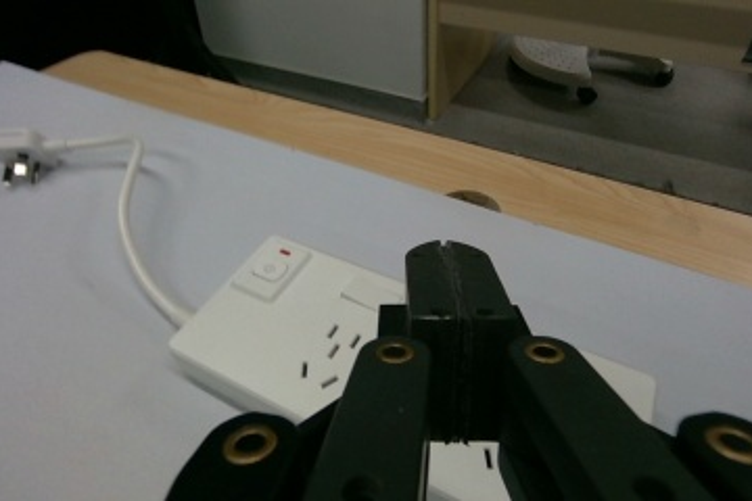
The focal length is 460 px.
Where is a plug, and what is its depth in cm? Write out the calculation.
Location: (19, 147)
Edge pixels: (22, 130), (22, 178)
Span in the image = 178 - 130 = 48 px
True span: about 3.6 cm
Depth = focal length * true span / span in the image = 460 * 3.6 / 48 = 34.5 cm
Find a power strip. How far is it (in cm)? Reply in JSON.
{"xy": [268, 343], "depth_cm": 21.7}
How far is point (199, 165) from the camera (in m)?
0.36
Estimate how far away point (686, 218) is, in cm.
34.1
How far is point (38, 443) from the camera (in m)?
0.21
